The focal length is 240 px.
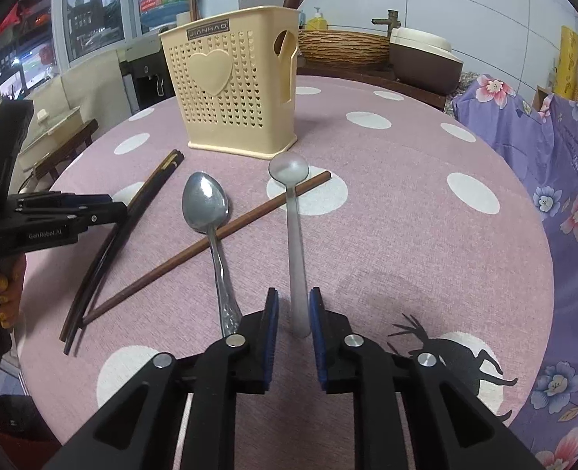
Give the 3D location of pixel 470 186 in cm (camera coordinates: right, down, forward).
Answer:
(20.5, -5.5, 21.1)

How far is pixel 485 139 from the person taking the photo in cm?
45.5

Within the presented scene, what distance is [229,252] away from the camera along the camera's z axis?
0.17 m

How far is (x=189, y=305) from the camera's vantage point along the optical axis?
13.7 cm

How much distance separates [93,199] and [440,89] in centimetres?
79.4

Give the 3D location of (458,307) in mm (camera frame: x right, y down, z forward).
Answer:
(112, 48, 125)

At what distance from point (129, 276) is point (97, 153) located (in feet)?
1.13

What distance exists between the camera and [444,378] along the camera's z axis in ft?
0.18

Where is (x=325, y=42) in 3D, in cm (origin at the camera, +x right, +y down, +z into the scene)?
(11.6, -62.5, 58.8)

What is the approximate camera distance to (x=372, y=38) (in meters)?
0.55

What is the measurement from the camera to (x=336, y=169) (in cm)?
22.8

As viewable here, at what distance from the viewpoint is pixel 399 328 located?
0.399 feet

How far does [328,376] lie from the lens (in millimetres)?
66

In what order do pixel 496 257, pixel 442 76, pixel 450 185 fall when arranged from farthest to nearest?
pixel 442 76
pixel 450 185
pixel 496 257

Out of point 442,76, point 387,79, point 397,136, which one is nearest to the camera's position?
point 397,136

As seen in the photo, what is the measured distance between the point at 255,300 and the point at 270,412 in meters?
0.07

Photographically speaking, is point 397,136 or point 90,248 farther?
point 397,136

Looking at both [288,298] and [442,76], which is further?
[442,76]

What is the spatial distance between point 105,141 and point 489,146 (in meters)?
0.74

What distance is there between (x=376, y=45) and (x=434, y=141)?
1.863ft

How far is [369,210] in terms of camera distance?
0.618ft

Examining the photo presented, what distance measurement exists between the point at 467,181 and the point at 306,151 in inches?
7.63
